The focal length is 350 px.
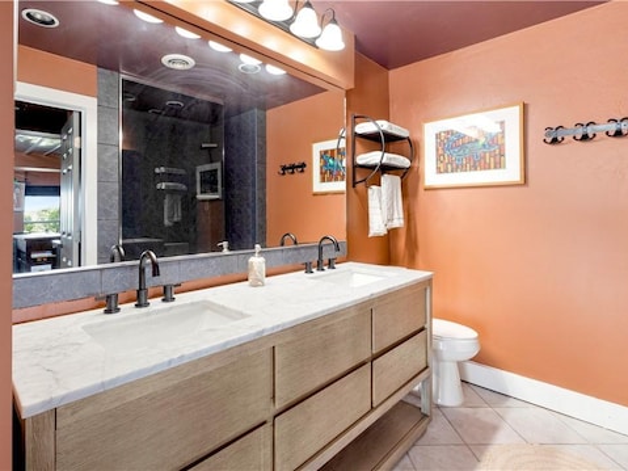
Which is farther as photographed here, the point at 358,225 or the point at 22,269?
the point at 358,225

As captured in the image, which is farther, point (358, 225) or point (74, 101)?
point (358, 225)

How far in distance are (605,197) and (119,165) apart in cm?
246

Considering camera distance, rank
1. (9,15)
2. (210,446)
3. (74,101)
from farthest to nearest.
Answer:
1. (74,101)
2. (210,446)
3. (9,15)

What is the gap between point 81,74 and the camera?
3.88ft

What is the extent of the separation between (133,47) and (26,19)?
346mm

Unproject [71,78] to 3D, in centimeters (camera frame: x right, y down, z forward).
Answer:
(-85, -55, 116)

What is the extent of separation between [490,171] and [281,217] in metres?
1.47

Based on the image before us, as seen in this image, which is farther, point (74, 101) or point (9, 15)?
point (74, 101)

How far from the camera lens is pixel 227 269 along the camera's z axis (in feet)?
5.31

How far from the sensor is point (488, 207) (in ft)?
8.06

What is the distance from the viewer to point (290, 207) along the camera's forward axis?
6.54ft

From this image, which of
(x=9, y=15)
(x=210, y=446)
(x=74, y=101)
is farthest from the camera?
(x=74, y=101)

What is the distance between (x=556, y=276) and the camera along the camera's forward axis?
7.36 ft

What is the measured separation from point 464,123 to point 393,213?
2.51 ft

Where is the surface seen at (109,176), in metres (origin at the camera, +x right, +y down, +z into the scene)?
(-0.77, -0.22, 1.25)

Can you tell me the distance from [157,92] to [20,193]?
2.27ft

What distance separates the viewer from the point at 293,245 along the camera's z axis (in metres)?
2.00

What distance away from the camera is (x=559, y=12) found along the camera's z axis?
2133 mm

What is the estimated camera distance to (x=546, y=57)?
2244mm

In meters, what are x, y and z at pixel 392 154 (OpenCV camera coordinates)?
(0.57, -0.60, 2.65)

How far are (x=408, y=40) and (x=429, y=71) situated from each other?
0.38m

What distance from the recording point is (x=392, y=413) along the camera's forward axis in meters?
2.05
